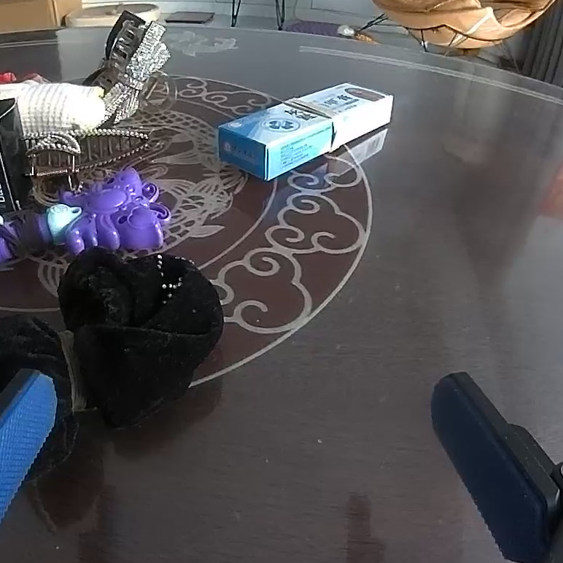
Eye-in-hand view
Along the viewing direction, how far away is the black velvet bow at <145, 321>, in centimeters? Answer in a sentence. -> The black velvet bow at <145, 321> lies at roughly 15.8cm from the camera.
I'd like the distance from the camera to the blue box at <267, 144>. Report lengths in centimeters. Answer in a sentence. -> The distance between the lens and the blue box at <267, 144> is 25.6cm.
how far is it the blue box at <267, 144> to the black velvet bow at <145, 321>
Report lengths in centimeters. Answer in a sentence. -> The Euclidean distance from the blue box at <267, 144> to the black velvet bow at <145, 321> measures 13.9cm.
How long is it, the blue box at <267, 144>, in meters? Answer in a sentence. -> The real-world length of the blue box at <267, 144> comes to approximately 0.078m.
